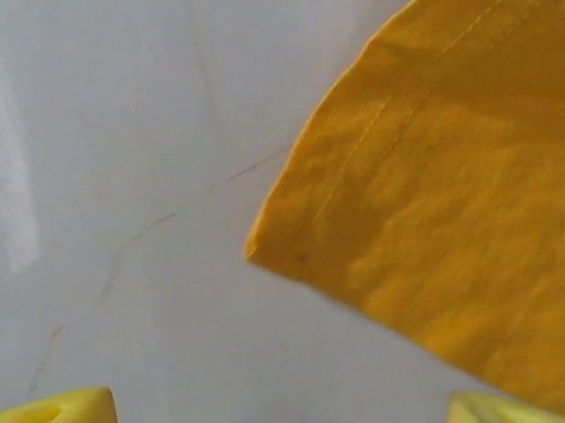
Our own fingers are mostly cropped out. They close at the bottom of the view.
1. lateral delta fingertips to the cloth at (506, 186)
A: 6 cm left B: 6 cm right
B
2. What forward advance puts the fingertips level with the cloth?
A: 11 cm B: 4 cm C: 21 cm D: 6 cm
D
